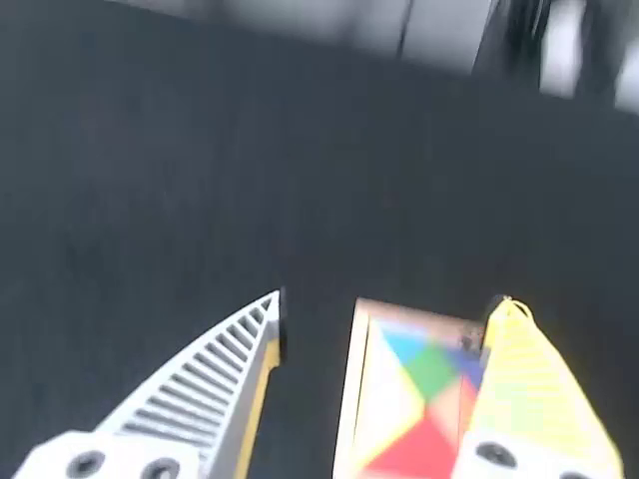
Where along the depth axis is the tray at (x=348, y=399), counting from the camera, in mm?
The depth is 343mm.
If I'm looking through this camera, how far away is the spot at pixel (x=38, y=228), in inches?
15in.
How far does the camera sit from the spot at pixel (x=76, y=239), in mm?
The depth is 368mm.
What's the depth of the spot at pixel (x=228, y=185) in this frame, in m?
0.40m or so.
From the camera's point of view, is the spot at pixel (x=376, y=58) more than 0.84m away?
no
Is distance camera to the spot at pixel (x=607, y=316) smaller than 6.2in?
no
